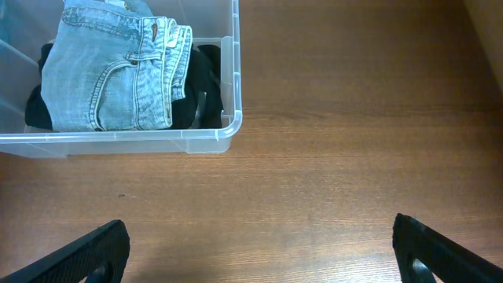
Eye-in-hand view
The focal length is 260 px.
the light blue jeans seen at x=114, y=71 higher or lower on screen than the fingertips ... higher
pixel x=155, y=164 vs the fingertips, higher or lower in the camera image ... higher
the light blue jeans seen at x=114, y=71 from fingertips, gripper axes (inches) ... 7.6 to the left, 0.4 up, 11.6 forward
